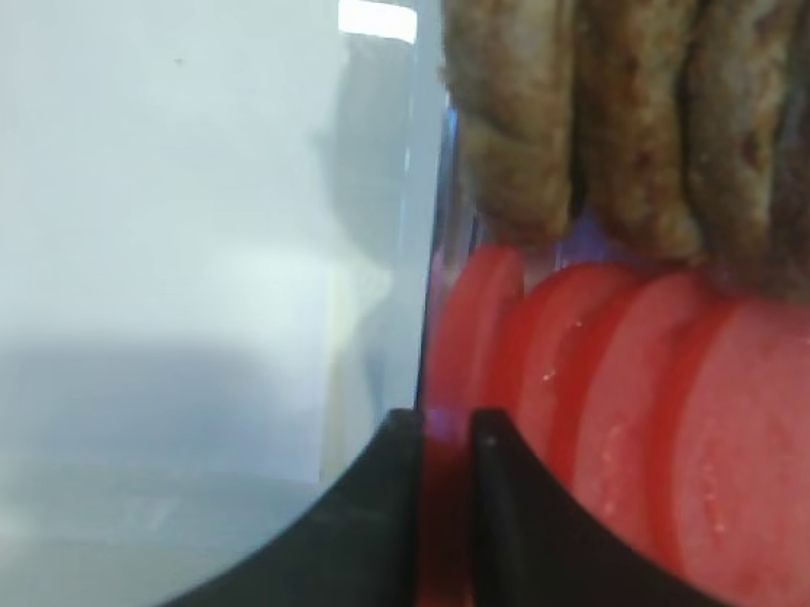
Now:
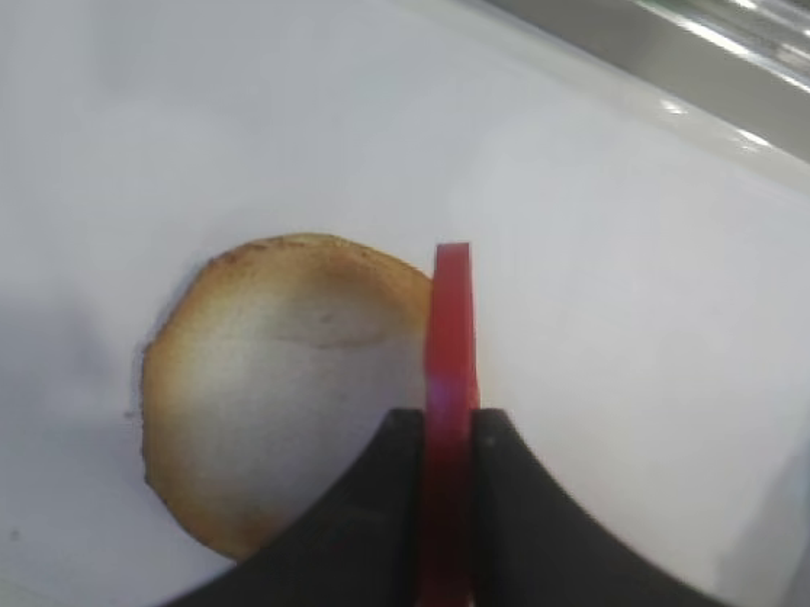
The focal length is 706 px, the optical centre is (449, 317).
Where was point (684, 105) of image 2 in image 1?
out of view
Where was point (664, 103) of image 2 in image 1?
out of view
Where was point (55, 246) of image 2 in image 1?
out of view
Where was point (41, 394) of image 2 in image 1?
out of view
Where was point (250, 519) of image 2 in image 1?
out of view
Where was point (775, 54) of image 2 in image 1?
out of view
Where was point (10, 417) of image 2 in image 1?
out of view
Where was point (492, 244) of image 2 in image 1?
out of view
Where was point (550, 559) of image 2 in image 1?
on the gripper
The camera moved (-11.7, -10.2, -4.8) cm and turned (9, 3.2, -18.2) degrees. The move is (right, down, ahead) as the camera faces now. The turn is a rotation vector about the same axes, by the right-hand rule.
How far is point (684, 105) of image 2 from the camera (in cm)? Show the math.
Match in image 1: out of view, so can't triangulate
Depth by eye ≈ 22.2 cm
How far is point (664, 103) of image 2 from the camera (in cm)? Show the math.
Match in image 1: out of view, so can't triangulate
Depth by eye ≈ 22.2 cm
